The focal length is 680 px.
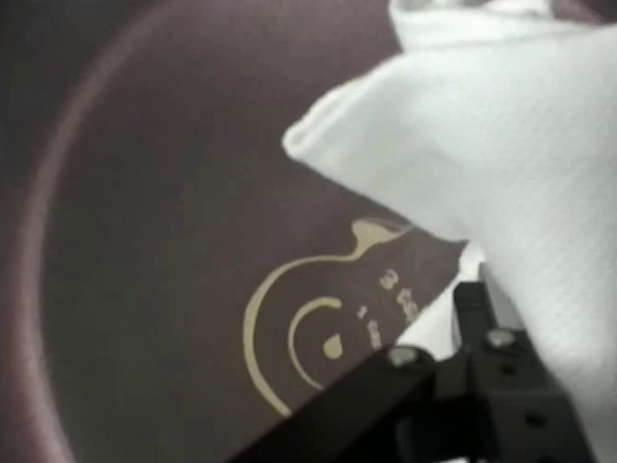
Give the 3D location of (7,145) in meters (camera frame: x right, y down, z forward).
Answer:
(-0.090, -0.026, 0.223)

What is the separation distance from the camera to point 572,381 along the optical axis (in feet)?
0.395

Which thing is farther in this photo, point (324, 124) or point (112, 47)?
point (112, 47)

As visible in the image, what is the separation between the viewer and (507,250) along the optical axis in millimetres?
130

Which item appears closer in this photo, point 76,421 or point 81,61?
point 81,61

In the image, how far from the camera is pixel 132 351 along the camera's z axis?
9.13 inches

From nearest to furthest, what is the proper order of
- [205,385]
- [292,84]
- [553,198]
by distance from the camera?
[553,198] → [292,84] → [205,385]

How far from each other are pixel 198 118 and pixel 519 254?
0.387 feet

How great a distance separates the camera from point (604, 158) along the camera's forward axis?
117 mm

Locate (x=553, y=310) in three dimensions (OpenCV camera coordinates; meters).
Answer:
(0.046, 0.015, 0.123)

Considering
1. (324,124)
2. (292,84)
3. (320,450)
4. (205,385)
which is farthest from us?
(205,385)

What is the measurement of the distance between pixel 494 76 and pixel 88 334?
168mm

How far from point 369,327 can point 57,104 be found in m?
0.117

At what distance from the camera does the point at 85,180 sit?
0.752 feet

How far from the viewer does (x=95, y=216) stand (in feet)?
0.756

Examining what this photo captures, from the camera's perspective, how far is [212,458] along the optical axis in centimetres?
22.3

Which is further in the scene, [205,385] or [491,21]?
[205,385]

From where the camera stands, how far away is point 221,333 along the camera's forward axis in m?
0.218

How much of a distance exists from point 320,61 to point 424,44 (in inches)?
2.20

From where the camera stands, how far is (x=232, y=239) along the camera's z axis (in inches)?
8.37

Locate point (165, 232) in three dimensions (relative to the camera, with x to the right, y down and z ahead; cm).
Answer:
(-4.4, 0.0, 22.2)

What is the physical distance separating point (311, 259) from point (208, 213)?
0.036 m

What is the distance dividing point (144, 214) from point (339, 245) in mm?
66
